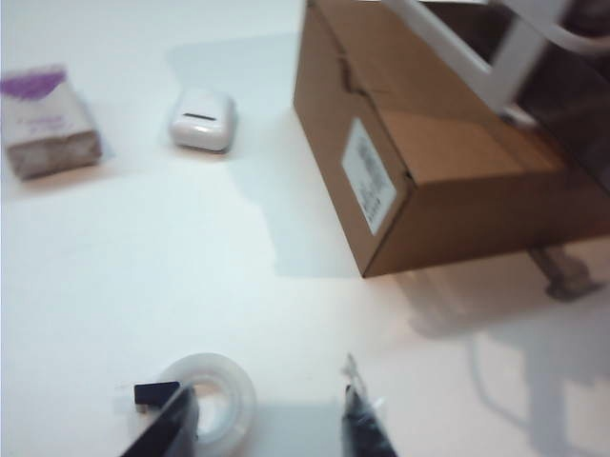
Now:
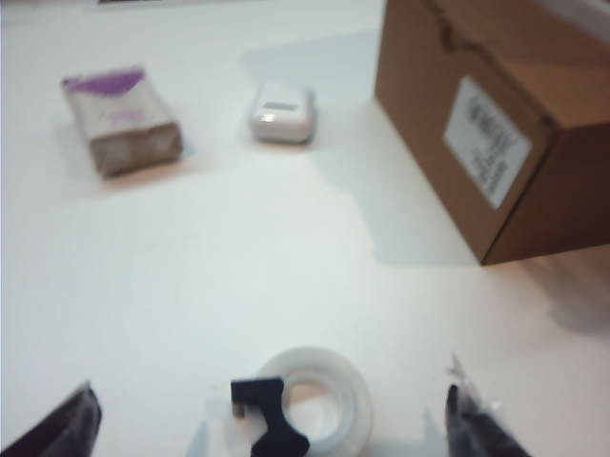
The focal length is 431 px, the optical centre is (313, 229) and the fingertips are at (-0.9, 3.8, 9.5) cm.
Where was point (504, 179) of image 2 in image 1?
[379, 213]
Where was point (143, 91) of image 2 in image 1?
[63, 96]
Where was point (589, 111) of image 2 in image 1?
[442, 168]
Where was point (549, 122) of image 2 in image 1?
[408, 176]
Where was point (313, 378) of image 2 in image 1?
[208, 379]
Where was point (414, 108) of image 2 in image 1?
[321, 129]
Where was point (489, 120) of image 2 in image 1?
[372, 160]
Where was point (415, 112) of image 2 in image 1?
[322, 134]
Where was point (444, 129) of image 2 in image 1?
[341, 158]
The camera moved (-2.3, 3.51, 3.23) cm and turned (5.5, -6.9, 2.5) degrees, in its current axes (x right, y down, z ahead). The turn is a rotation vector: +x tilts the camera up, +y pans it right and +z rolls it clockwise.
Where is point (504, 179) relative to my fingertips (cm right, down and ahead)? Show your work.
Match in image 1: (379, 213)
Lens distortion: small
Without the rotation = (379, 213) rotated by (-5.5, 6.9, -2.5) degrees = (434, 250)
Parallax in y = 250 − 179 = 71 px
Pixels from centre = 250 − 229 = 21 px
Depth = (focal length × move down − pixels from centre × move ahead) / parallax = (431 × 3.51 − 21 × 3.23) / 71 = (1512.81 − 67.83) / 71 = 1444.98 / 71 = 20.4 cm
Right of the camera = (x − centre x) × depth / focal length = (504 − 313) × 20.4 / 431 = 9.0 cm
Down from the camera = (y − centre y) × depth / focal length = (179 − 229) × 20.4 / 431 = -2.4 cm
From the fingertips = (right, down, depth) − fingertips = (9.0, -2.4, 20.4) − (-0.9, 3.8, 9.5) = (9.9, -6.2, 10.9) cm
Would the fingertips close on that exact spot? no
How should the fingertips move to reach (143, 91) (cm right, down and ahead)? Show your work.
Match in image 1: (63, 96)
Lens distortion: small
Without the rotation = (63, 96) rotated by (-5.5, 6.9, -2.5) degrees = (129, 155)
Parallax in y = 155 − 91 = 64 px
Pixels from centre = 155 − 229 = -74 px
Depth = (focal length × move down − pixels from centre × move ahead) / parallax = (431 × 3.51 − (-74) × 3.23) / 64 = (1512.81 − (-239.02)) / 64 = 1751.83 / 64 = 27.4 cm
Right of the camera = (x − centre x) × depth / focal length = (143 − 313) × 27.4 / 431 = -10.8 cm
Down from the camera = (y − centre y) × depth / focal length = (91 − 229) × 27.4 / 431 = -8.8 cm
From the fingertips = (right, down, depth) − fingertips = (-10.8, -8.8, 27.4) − (-0.9, 3.8, 9.5) = (-9.9, -12.6, 17.9) cm
Would the fingertips close on that exact spot? no
